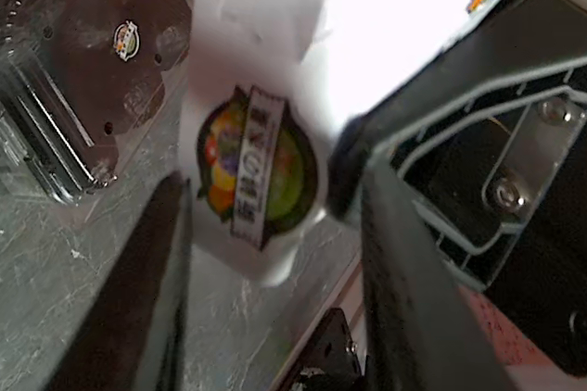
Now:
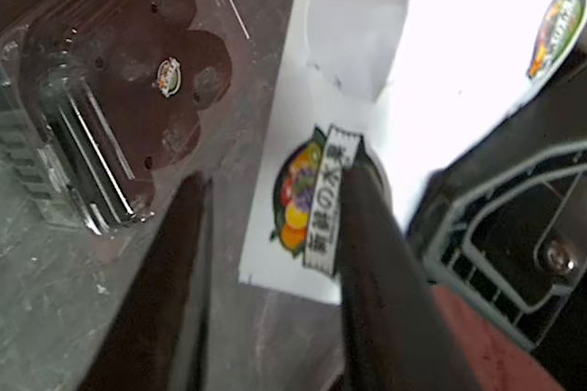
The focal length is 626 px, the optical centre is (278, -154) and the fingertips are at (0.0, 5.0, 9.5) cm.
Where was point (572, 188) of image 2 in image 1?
[520, 122]
